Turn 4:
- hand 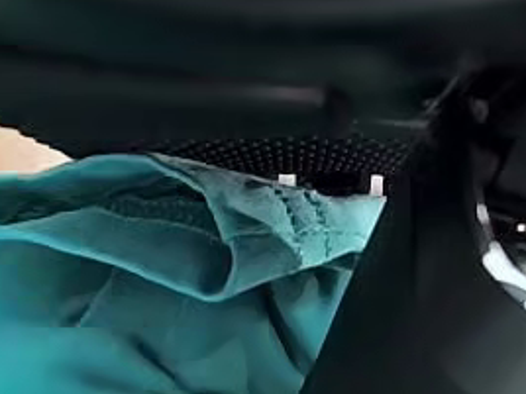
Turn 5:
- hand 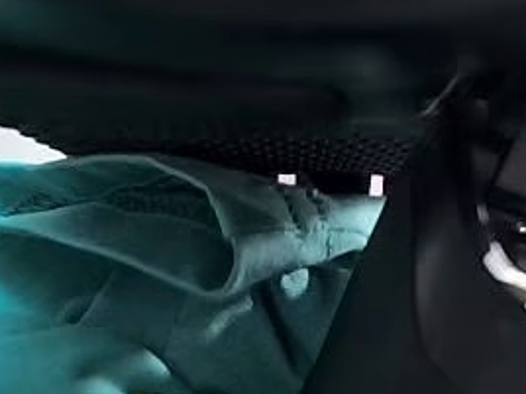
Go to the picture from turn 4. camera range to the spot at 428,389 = 6.3 cm
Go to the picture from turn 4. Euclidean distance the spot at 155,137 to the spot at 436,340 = 4.3 cm
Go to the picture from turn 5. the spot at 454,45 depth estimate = 5.6 cm
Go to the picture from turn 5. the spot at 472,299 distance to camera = 5.9 cm
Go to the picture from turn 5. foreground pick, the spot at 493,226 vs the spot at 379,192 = the spot at 493,226
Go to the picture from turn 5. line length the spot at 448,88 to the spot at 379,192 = 3.7 cm
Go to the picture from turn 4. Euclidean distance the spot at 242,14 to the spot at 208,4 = 0.3 cm
